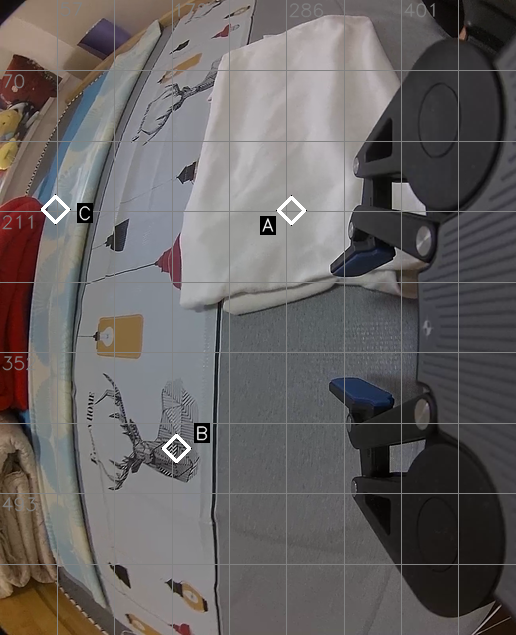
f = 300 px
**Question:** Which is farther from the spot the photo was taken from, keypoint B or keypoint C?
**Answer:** keypoint C

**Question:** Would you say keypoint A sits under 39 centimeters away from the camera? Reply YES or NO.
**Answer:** YES

